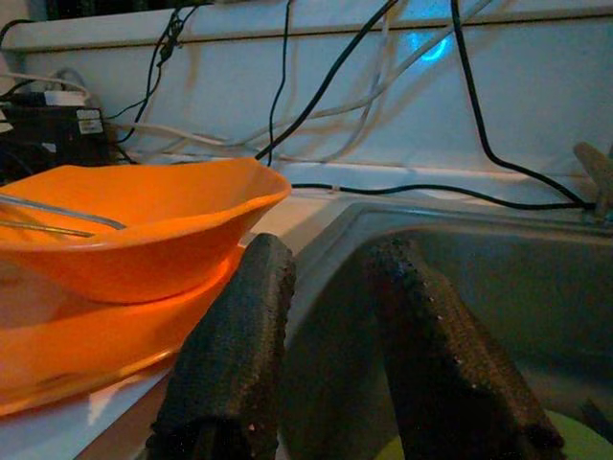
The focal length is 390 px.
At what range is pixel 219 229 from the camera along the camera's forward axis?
18.1 centimetres

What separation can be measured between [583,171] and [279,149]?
374 millimetres

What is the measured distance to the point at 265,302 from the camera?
0.236 feet

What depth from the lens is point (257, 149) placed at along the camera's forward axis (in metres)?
0.543

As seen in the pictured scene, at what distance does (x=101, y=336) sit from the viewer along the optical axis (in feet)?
0.619

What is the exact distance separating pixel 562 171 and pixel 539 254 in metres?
0.124

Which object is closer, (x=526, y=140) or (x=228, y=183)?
(x=228, y=183)

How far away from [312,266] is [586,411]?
30.6 centimetres

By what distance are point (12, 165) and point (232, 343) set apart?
1.892ft

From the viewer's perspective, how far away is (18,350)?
0.177 metres

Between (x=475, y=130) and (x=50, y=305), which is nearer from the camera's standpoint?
(x=50, y=305)

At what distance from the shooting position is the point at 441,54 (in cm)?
44.1

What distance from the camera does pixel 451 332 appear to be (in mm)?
66

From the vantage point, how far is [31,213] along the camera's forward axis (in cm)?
24.9

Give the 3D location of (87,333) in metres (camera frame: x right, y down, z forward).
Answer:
(-0.111, 0.054, 0.193)

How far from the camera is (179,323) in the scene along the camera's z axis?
199 millimetres

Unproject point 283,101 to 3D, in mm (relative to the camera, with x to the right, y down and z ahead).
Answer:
(-31, -168, 518)

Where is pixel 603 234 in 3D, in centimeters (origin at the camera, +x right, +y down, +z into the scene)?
(28.5, 0.8, 36.5)

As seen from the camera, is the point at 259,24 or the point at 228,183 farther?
the point at 259,24

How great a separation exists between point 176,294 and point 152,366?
0.064 meters

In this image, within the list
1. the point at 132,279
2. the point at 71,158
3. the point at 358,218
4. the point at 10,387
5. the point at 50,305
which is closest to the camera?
the point at 10,387

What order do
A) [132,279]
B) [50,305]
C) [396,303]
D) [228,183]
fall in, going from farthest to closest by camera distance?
1. [228,183]
2. [50,305]
3. [132,279]
4. [396,303]

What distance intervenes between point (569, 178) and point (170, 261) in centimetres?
44.1
